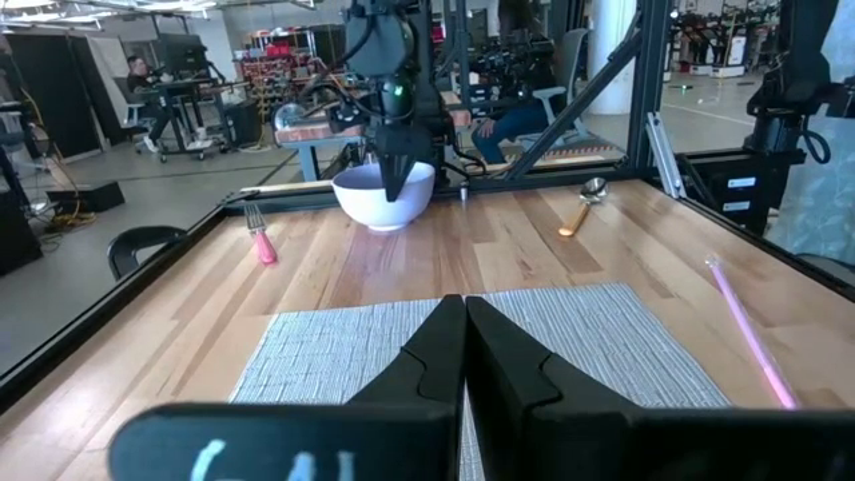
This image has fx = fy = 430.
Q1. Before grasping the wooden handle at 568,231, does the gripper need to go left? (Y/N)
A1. N

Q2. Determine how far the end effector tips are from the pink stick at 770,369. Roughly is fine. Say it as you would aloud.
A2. Twenty-nine centimetres

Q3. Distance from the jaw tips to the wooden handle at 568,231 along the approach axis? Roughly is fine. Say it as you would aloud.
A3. Thirty-nine centimetres

